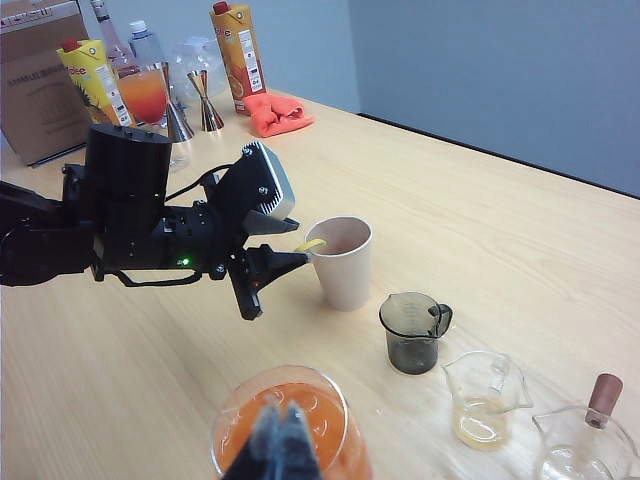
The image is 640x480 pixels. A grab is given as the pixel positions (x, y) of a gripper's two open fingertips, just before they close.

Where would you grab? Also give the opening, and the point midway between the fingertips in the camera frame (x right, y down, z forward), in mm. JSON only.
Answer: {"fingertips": [[571, 406], [624, 428]], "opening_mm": 40, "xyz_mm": [226, 149, 379]}

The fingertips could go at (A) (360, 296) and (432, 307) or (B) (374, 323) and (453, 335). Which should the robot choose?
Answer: B

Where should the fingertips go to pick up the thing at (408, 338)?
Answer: [[371, 330], [458, 328]]

